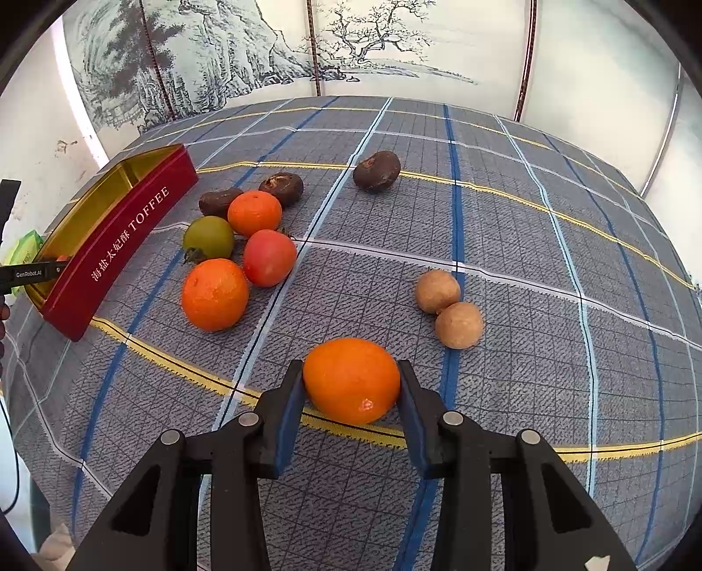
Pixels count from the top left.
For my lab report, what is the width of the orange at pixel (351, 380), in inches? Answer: Approximately 1.5 inches
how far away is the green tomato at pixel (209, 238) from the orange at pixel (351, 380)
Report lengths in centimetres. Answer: Approximately 12.8 centimetres
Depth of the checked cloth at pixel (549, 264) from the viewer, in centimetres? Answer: Approximately 16.4 centimetres
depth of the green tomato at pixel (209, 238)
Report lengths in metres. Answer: Approximately 0.154 metres
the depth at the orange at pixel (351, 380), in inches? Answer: Approximately 3.8 inches
